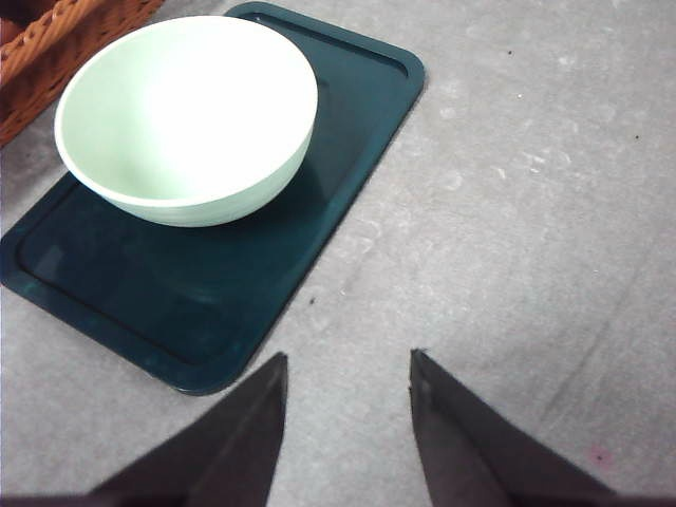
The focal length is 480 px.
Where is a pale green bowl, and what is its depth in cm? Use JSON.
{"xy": [185, 105], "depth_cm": 29.3}
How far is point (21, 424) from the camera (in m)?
0.230
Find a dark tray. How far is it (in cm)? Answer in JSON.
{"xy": [242, 305], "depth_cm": 25.5}
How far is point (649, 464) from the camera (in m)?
0.222
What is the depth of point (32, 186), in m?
0.295
